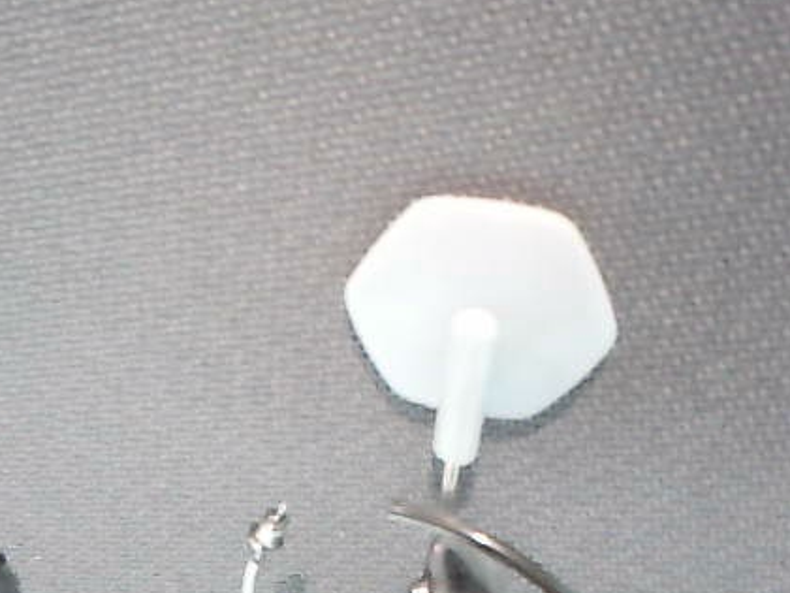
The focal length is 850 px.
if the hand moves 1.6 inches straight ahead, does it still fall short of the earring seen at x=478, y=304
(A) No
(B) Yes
A
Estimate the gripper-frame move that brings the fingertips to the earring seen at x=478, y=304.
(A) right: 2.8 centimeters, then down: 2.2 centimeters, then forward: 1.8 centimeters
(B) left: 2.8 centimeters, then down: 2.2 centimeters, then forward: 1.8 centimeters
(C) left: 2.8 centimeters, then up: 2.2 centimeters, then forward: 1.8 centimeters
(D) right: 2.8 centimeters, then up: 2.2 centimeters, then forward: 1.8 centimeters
D
